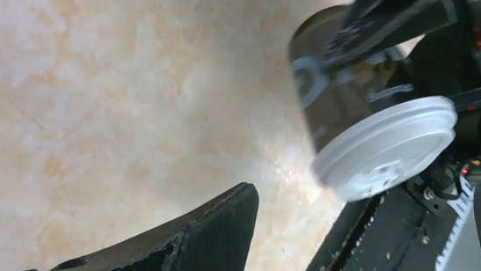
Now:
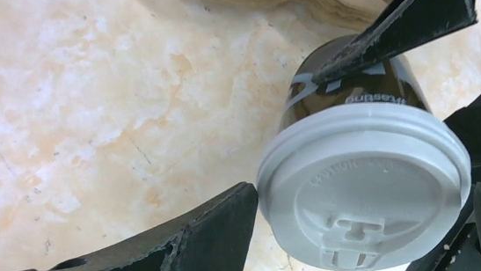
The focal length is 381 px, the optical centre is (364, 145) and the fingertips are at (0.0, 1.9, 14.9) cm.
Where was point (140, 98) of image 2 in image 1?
[13, 48]
